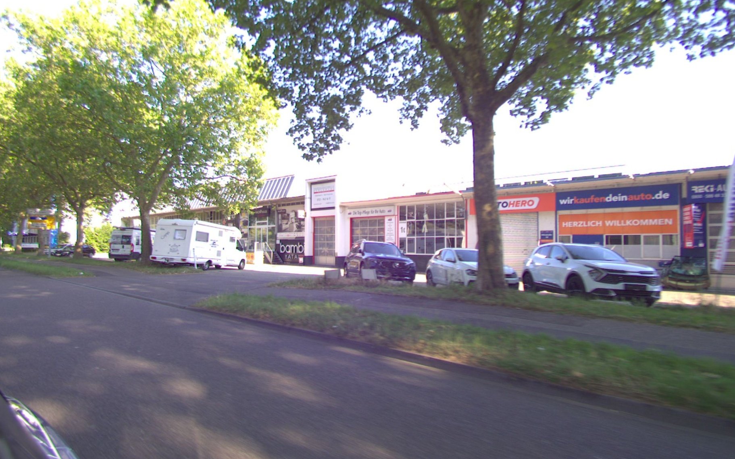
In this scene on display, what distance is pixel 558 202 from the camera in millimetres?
22202

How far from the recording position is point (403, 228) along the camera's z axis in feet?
96.0

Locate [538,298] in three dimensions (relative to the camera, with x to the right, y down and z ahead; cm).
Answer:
(342, 134, 811)

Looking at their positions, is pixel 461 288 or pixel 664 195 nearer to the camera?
pixel 461 288

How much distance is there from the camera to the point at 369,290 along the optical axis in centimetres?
1042

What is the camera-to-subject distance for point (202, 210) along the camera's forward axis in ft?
154

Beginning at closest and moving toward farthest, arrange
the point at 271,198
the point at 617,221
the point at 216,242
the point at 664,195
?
1. the point at 664,195
2. the point at 617,221
3. the point at 216,242
4. the point at 271,198

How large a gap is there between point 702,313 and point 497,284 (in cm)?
358

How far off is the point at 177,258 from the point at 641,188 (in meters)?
23.8

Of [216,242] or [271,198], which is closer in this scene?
[216,242]

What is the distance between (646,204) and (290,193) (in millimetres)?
29680

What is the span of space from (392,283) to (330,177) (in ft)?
73.4

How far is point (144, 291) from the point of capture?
12038mm

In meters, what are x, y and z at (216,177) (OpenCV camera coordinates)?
(-9.44, -3.18, 25.03)

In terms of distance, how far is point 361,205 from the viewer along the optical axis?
31.8 meters

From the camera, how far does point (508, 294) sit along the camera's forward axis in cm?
854

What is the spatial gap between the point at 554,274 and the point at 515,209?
43.4 feet

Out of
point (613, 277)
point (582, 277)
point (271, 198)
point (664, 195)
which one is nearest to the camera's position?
point (613, 277)

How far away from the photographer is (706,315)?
6688 mm

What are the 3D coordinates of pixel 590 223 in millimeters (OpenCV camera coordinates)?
(11776, -314, 21415)

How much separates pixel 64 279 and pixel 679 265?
27196 mm

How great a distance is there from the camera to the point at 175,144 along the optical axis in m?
19.0

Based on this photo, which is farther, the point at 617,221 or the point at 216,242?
the point at 216,242
